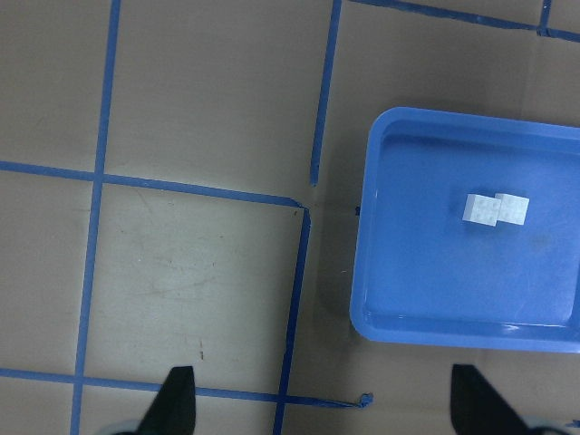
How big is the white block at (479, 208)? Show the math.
Actual size ≈ 3.5 cm
Endpoints: (466, 206), (498, 213)
Size in the image = √((498 − 466)² + (213 − 206)²) = 33 px
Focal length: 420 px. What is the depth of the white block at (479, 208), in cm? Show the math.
Depth = focal length × actual size / size in the image = 420 × 3.5 / 33 = 44.5 cm
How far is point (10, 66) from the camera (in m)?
0.436
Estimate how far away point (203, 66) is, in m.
0.452
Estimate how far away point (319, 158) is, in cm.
47.6
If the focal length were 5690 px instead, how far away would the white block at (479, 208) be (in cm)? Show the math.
Depth = focal length × actual size / size in the image = 5690 × 3.5 / 33 = 603.5 cm
